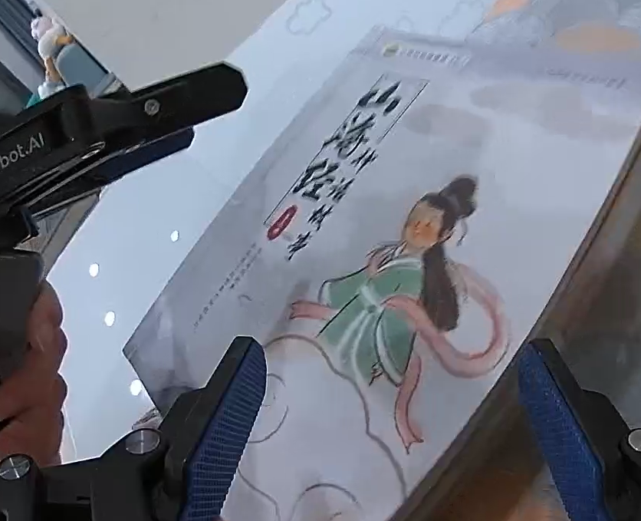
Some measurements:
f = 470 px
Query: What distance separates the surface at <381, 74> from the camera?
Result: 8.9 inches
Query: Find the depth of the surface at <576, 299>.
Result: 6.2 inches
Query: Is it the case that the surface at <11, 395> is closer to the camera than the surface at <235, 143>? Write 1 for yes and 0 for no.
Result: 1
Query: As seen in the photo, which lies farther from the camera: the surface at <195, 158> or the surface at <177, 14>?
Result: the surface at <177, 14>
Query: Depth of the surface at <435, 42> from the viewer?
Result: 8.6 inches
